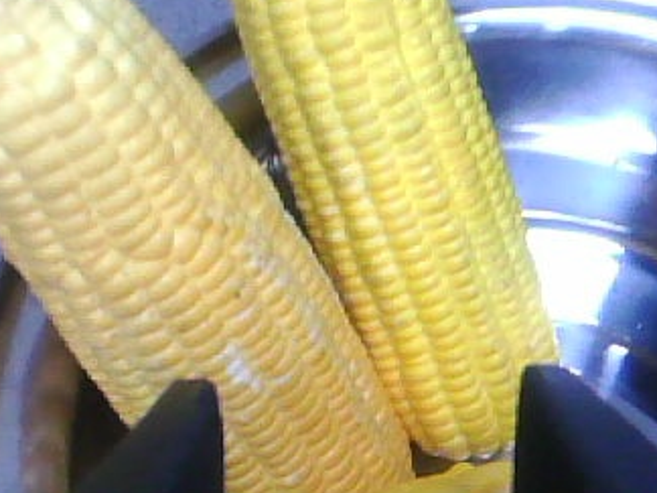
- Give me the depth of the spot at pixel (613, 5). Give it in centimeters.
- Around 25.9 centimeters.
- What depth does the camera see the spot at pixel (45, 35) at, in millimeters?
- Around 156 millimeters.
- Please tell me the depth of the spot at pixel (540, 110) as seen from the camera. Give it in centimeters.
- Around 28.1 centimeters.
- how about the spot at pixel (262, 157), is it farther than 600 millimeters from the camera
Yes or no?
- No.
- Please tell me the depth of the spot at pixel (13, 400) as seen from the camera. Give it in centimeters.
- Around 19.4 centimeters.
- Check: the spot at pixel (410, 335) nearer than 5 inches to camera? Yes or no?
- No.
